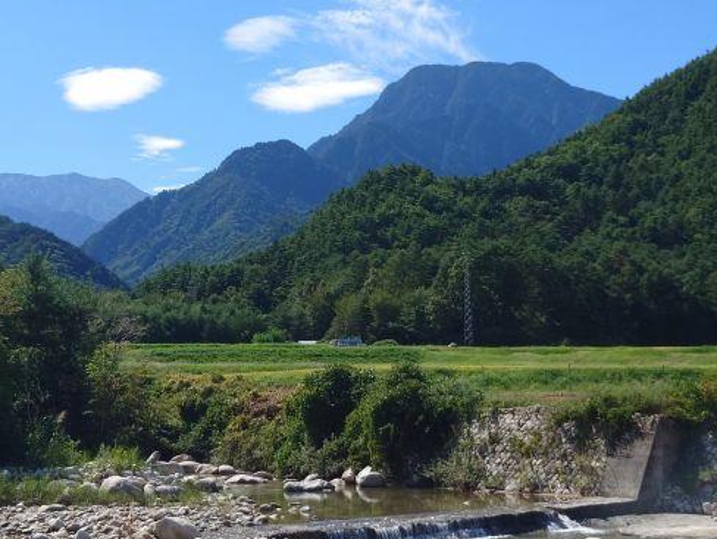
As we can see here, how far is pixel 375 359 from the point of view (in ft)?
206

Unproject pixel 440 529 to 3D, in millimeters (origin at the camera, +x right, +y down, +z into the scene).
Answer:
(2313, 7386, 27570)

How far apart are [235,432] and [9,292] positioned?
1251 centimetres

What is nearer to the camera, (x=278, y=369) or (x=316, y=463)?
(x=316, y=463)

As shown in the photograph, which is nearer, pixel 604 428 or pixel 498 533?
pixel 498 533

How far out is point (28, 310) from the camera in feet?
150

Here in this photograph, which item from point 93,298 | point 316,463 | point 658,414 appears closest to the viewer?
point 658,414

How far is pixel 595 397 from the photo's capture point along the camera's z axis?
34976 mm

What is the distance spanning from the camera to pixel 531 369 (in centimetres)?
4861

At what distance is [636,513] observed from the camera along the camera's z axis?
104ft

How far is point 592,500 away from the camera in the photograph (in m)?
32.1

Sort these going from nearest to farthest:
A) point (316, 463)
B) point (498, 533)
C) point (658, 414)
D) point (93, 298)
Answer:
point (498, 533) → point (658, 414) → point (316, 463) → point (93, 298)

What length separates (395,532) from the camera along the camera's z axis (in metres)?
27.0

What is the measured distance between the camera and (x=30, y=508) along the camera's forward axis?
29.9 m

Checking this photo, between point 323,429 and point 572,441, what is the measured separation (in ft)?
38.1

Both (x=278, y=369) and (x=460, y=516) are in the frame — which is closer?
(x=460, y=516)

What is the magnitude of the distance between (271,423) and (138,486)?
477 inches

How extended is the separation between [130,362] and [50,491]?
19354 mm

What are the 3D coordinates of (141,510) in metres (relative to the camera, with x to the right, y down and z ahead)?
(-6.66, 7.41, 29.67)

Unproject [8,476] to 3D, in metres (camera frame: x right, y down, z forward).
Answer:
(-12.26, 7.25, 33.67)

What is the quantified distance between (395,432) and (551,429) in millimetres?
6368

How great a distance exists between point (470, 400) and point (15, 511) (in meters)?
17.8

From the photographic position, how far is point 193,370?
57.8m
